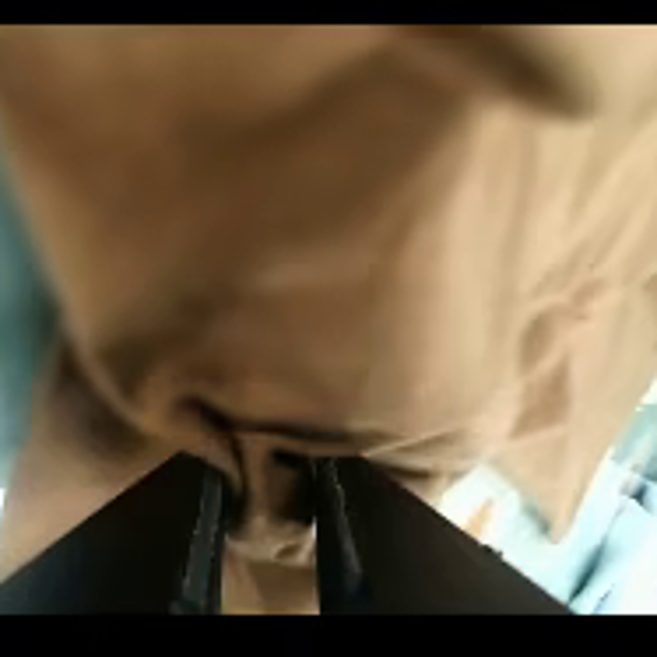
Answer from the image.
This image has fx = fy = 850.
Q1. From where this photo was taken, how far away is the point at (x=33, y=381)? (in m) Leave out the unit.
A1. 0.158

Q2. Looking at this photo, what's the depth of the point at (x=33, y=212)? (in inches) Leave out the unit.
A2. 5.6

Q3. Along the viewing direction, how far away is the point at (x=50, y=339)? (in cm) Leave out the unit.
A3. 15.7

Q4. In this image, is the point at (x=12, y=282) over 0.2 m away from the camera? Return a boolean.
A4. false

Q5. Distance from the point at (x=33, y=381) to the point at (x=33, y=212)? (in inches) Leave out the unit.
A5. 1.3

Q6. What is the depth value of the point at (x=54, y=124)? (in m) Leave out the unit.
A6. 0.138

